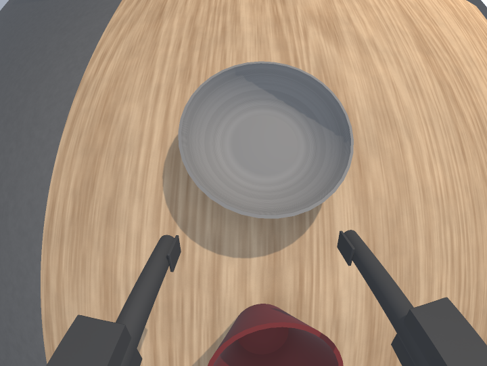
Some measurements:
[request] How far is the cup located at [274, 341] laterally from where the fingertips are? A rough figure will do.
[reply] right by 2 cm
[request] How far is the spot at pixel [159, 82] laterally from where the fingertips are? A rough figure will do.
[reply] left by 12 cm
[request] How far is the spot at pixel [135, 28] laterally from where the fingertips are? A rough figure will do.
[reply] left by 19 cm
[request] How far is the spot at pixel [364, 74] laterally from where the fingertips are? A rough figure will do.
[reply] right by 17 cm
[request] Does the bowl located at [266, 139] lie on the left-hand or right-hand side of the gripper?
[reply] right
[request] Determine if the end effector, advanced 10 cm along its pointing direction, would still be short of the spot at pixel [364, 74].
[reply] yes
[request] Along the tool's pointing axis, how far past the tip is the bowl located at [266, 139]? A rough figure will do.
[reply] approximately 15 cm
